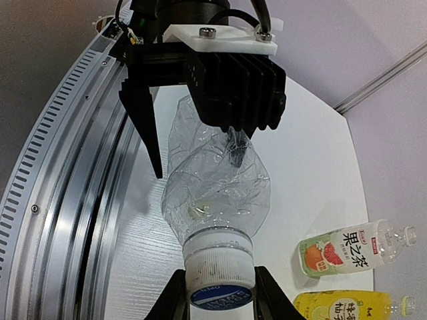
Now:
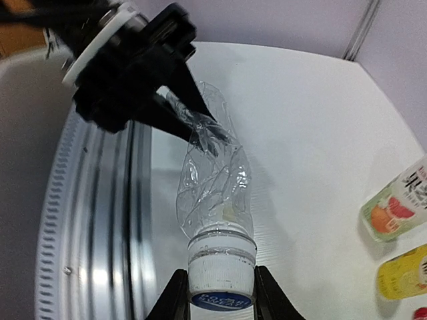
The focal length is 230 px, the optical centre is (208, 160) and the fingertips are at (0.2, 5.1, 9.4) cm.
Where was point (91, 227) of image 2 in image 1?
[70, 173]
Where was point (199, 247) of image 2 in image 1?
[208, 239]
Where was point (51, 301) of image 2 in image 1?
[8, 233]
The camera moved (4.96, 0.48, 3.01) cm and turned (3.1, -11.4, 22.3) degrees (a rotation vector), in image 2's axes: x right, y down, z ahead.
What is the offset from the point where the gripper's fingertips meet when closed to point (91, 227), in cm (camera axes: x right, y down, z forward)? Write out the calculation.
Match in image 1: (70, 173)
Lens distortion: significant, but it mostly cancels in the depth
Corrected for the turn = (70, 173) rotated by (-3.1, 11.4, -22.3) degrees = (140, 223)
Disparity in x = 140 - 91 = 49 px
Pixels from centre = 140 - 208 = -68 px
Depth = (focal length * move right - pixels from centre * move ahead) / disparity = (230 * 4.96 - (-68) * 3.01) / 49 = (1140.8 - (-204.68)) / 49 = 1345.48 / 49 = 27.5 cm
Right of the camera: about -15.8 cm
Down from the camera: about 9.1 cm
From the fingertips = (right, down, depth) - fingertips = (-15.8, 9.1, 27.5) - (0.2, 5.1, 9.4) = (-16.0, 4.0, 18.1) cm
Would closing now pinch that exact spot? no
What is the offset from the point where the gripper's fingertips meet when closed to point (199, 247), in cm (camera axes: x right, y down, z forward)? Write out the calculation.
Match in image 1: (208, 239)
Lens distortion: small
Corrected for the turn = (208, 239) rotated by (-3.1, 11.4, -22.3) degrees = (288, 240)
Disparity in x = 288 - 199 = 89 px
Pixels from centre = 288 - 208 = 80 px
Depth = (focal length * move right - pixels from centre * move ahead) / disparity = (230 * 4.96 - 80 * 3.01) / 89 = (1140.8 - 240.8) / 89 = 900 / 89 = 10.1 cm
Right of the camera: about -0.4 cm
Down from the camera: about 4.0 cm
From the fingertips = (right, down, depth) - fingertips = (-0.4, 4.0, 10.1) - (0.2, 5.1, 9.4) = (-0.6, -1.1, 0.7) cm
Would closing now pinch that exact spot? maybe
